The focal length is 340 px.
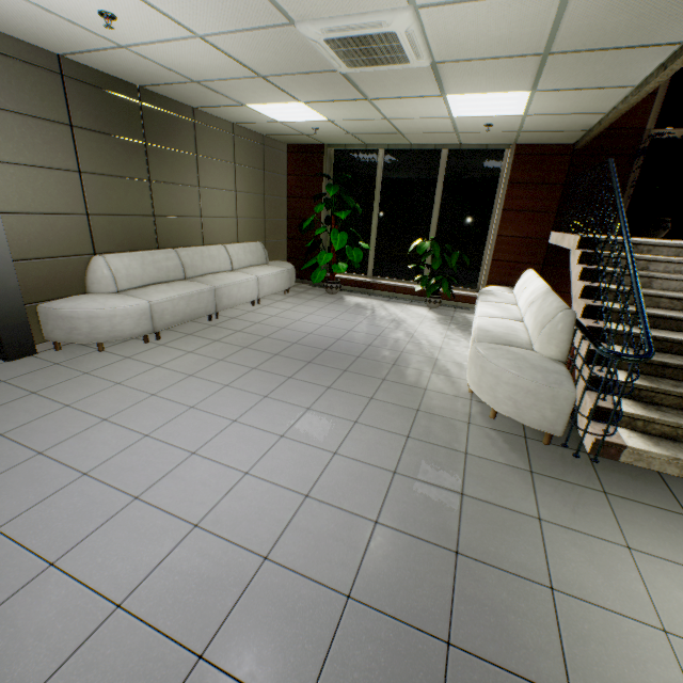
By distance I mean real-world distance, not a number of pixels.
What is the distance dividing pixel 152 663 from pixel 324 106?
6029mm

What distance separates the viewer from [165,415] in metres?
3.14

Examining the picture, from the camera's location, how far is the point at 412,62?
10.7 ft

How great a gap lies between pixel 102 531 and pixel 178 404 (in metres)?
1.41

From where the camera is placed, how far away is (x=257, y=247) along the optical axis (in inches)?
300

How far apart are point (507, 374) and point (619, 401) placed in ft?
2.90

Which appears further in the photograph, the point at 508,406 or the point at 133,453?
the point at 508,406

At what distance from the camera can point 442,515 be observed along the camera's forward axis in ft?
7.47

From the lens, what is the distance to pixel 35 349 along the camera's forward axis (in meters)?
4.14

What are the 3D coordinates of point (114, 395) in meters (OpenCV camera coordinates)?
(-2.26, 0.54, 3.40)

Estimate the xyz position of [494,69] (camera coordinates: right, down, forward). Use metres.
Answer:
(1.55, -2.74, 3.45)

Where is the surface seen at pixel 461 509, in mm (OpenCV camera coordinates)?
(822, 1151, 2338)

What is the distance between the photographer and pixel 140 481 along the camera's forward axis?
2387mm

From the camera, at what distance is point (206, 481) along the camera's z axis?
2424mm

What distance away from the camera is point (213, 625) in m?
1.60

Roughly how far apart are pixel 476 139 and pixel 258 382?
19.8 ft

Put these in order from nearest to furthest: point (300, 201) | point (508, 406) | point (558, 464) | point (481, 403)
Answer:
point (558, 464), point (508, 406), point (481, 403), point (300, 201)

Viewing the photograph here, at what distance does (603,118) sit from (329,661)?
6.57m

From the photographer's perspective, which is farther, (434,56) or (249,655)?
(434,56)

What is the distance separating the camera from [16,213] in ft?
12.3

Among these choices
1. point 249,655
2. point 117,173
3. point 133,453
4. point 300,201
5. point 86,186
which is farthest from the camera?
point 300,201

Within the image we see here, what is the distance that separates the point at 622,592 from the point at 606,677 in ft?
1.72

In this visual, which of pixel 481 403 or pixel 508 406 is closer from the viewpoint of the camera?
pixel 508 406
